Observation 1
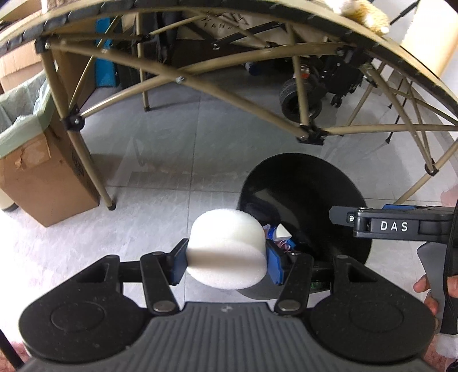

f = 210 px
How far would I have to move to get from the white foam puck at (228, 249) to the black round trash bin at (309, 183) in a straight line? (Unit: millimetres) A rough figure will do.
306
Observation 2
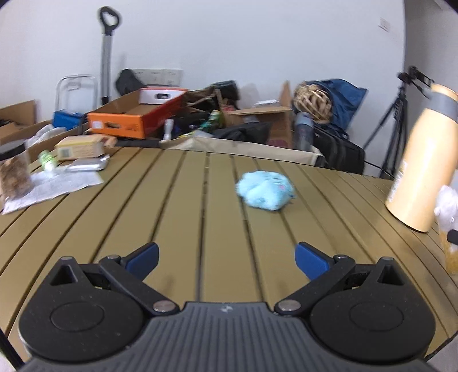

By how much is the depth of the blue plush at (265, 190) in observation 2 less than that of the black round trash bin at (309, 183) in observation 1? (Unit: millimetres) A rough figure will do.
56
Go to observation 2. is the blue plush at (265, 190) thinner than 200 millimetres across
Yes
